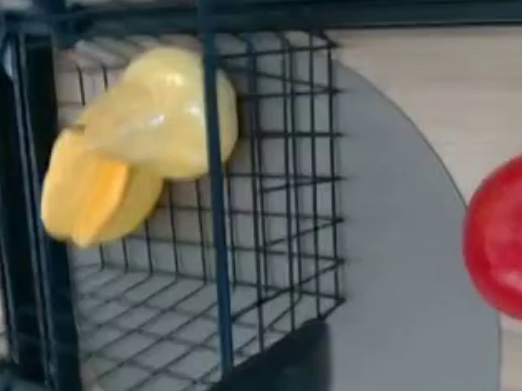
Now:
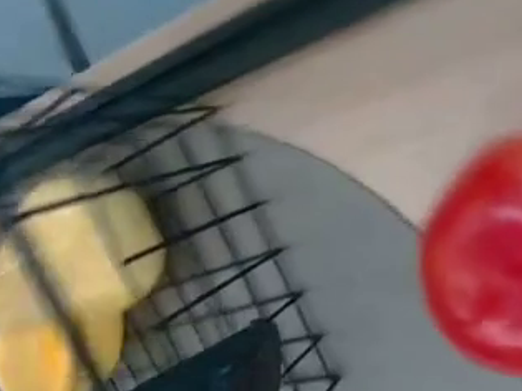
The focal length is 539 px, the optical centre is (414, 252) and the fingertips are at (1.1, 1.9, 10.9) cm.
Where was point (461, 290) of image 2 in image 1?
[496, 241]
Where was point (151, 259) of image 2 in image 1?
[226, 145]
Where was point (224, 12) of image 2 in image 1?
out of view
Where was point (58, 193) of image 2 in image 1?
[177, 59]
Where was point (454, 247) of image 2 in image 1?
[503, 207]
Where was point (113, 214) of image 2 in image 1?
[218, 95]
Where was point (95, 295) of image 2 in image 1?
[172, 157]
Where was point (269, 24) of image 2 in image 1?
out of view
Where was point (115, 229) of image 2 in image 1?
[216, 108]
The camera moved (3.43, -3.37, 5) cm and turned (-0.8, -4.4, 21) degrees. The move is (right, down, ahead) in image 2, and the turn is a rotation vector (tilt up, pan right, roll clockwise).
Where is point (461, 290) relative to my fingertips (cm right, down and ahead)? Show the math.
Match in image 1: (496, 241)
Lens distortion: small
Without the rotation = (496, 241) rotated by (0.8, 4.4, -21) degrees = (527, 197)
Parallax in y = 197 - 290 = -93 px
Pixels from centre = 197 - 252 = -55 px
Depth = (focal length * move down - pixels from centre * move ahead) / parallax = (539 * (-3.37) - (-55) * 5) / (-93) = (-1816.43 - (-275)) / (-93) = -1541.43 / (-93) = 16.6 cm
Right of the camera = (x - centre x) * depth / focal length = (461 - 414) * 16.6 / 539 = 1.4 cm
Down from the camera = (y - centre y) * depth / focal length = (290 - 252) * 16.6 / 539 = 1.2 cm
Offset = (right, down, depth) - fingertips = (1.4, 1.2, 16.6) - (1.1, 1.9, 10.9) = (0.3, -0.7, 5.7) cm
Between the fingers? no
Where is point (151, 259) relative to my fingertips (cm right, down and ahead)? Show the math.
Match in image 1: (226, 145)
Lens distortion: small
Without the rotation = (226, 145) rotated by (0.8, 4.4, -21) degrees = (244, 206)
Parallax in x = 244 - 151 = 93 px
Pixels from centre = 244 - 414 = -170 px
Depth = (focal length * move right - pixels from centre * move ahead) / parallax = (539 * 3.43 - (-170) * 5) / 93 = (1848.77 - (-850)) / 93 = 2698.77 / 93 = 29.0 cm
Right of the camera ~ -14.3 cm
Down from the camera ~ 0.4 cm
Offset = (right, down, depth) - fingertips = (-14.3, 0.4, 29.0) - (1.1, 1.9, 10.9) = (-15.4, -1.5, 18.1) cm
Between the fingers? no
